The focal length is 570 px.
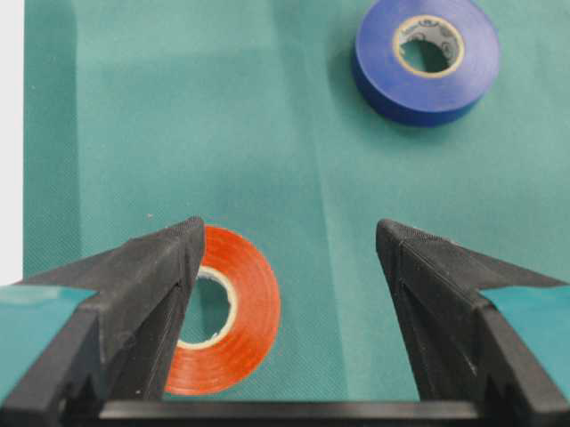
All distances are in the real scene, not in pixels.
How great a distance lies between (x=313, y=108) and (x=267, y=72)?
3.3 cm

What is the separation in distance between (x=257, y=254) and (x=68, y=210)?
100 mm

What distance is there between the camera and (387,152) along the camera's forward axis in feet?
0.968

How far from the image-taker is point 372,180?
0.290m

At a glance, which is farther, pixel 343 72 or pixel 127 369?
pixel 343 72

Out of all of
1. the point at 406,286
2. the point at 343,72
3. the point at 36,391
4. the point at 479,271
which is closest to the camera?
the point at 36,391

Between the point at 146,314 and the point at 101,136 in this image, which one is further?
the point at 101,136

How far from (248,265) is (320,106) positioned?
99 mm

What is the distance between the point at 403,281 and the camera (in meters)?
0.139

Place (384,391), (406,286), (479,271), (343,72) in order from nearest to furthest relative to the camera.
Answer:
(479,271)
(406,286)
(384,391)
(343,72)

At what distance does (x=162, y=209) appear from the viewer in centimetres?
28.3

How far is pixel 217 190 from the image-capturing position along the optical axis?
0.287m

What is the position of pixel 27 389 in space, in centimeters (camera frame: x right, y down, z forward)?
(-3.9, 2.8, 8.9)

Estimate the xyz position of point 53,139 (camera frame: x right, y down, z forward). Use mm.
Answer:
(-115, -37, 293)

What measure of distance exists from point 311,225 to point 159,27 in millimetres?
141

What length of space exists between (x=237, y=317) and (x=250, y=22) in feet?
0.546

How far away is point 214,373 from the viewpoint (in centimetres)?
24.2

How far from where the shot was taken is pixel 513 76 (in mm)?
311

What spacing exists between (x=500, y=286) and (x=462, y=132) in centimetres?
21.4

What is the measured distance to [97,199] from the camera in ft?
0.930

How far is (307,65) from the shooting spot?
30.9 cm

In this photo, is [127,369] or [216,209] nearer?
[127,369]

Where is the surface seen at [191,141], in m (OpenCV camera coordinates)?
(-0.044, -0.035, 0.294)
